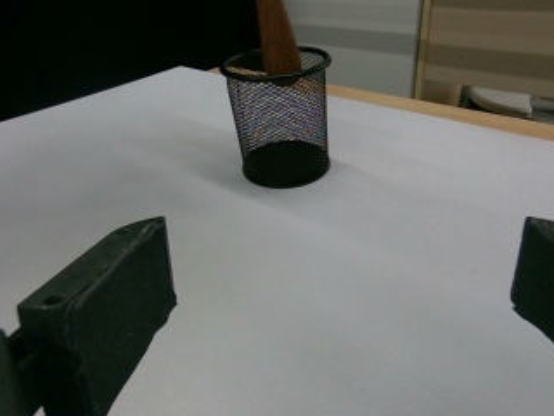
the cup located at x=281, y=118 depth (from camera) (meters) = 0.294
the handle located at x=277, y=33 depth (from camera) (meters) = 0.306
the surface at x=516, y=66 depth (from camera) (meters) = 1.218
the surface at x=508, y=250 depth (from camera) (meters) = 0.238
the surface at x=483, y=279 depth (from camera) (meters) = 0.220
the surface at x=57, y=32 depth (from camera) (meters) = 0.887
